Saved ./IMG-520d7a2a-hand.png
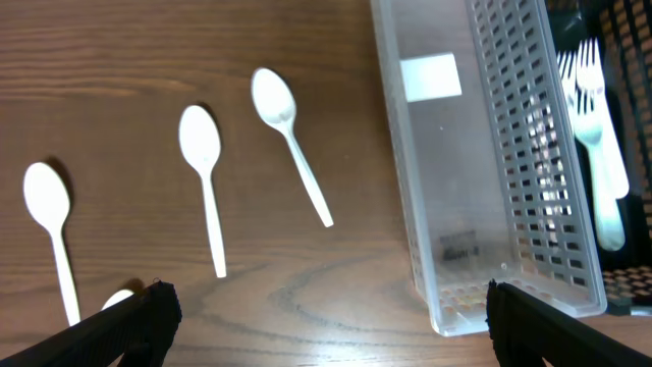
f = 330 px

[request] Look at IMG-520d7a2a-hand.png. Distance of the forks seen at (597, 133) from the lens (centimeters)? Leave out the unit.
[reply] 32.6
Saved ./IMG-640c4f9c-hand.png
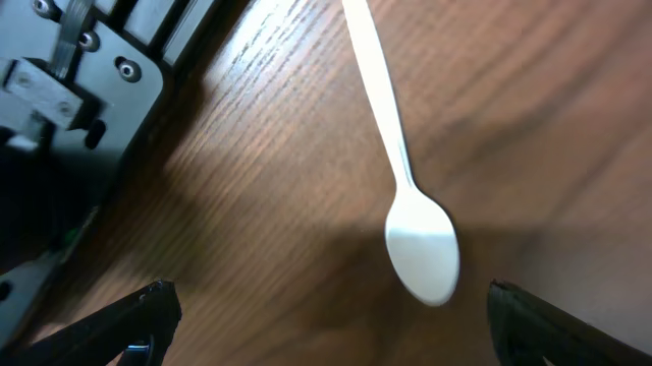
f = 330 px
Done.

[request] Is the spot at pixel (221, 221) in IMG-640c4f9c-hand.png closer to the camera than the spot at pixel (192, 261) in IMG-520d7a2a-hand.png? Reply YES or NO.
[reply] YES
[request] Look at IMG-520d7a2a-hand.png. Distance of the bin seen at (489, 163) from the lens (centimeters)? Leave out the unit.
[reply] 33.7
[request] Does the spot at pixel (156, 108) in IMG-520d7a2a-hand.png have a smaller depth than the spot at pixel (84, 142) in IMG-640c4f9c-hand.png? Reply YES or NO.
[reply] NO
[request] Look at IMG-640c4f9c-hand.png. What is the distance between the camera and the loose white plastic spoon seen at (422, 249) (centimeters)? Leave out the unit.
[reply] 19.5
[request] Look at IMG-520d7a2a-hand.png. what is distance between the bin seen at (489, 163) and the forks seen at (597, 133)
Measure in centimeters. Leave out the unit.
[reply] 10.8
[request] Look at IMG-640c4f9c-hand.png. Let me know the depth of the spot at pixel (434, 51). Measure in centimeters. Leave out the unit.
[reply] 16.4
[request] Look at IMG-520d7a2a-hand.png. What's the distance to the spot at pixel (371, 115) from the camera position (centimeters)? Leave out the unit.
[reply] 34.1
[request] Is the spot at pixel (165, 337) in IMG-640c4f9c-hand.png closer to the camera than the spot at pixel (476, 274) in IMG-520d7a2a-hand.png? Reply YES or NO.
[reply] YES
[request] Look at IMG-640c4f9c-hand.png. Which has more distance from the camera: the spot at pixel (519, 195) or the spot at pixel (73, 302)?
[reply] spot at pixel (73, 302)
